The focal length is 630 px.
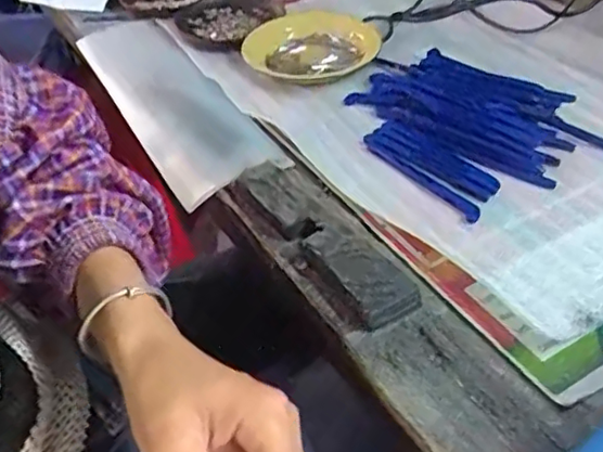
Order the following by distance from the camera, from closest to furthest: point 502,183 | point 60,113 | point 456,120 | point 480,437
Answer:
point 480,437
point 60,113
point 502,183
point 456,120

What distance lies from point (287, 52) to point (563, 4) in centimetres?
29.3

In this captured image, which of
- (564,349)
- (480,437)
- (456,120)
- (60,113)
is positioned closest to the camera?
(480,437)

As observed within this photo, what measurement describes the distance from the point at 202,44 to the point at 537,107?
333mm

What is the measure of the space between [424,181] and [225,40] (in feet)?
0.943

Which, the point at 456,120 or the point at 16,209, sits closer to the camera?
the point at 16,209

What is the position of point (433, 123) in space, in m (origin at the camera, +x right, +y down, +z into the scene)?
(0.111, -0.086, 0.526)

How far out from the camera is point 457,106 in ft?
1.770

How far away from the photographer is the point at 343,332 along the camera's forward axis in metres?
0.379

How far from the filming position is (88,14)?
2.448 feet

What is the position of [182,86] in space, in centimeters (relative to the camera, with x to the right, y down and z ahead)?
(-11.0, -13.0, 61.5)

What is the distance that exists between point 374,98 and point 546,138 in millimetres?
153

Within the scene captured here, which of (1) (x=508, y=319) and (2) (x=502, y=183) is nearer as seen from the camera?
(1) (x=508, y=319)

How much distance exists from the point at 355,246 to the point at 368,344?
7.0cm

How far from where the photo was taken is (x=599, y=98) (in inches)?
21.89

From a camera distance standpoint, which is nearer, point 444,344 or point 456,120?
point 444,344

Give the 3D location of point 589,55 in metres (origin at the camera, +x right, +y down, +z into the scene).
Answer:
(0.269, -0.159, 0.580)

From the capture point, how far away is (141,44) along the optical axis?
682 mm

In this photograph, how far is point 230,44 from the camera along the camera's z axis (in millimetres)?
652

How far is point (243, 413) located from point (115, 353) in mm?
76

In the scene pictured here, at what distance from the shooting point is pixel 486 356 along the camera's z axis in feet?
1.182

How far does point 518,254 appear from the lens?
41.9cm

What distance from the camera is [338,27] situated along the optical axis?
2.159 ft
